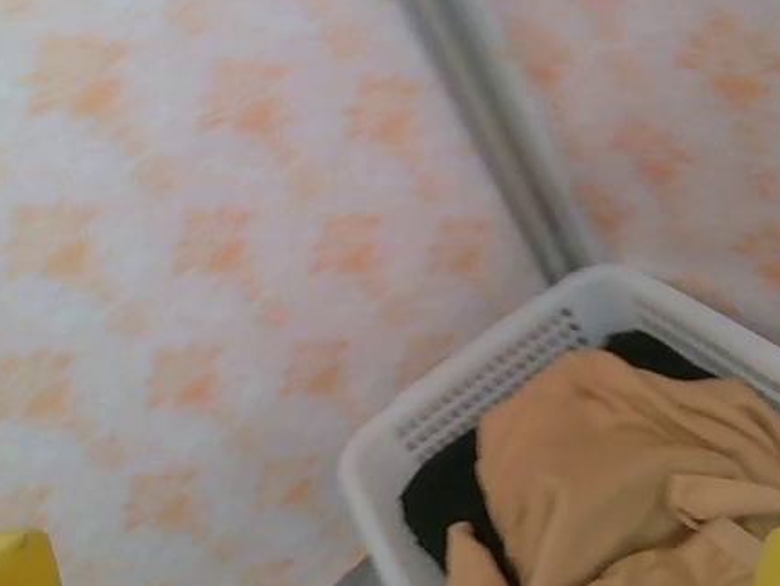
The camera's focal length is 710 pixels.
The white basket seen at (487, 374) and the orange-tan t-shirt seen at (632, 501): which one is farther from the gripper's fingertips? The white basket.
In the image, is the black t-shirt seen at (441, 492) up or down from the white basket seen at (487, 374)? Down.
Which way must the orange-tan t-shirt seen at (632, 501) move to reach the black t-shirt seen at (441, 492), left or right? Left.
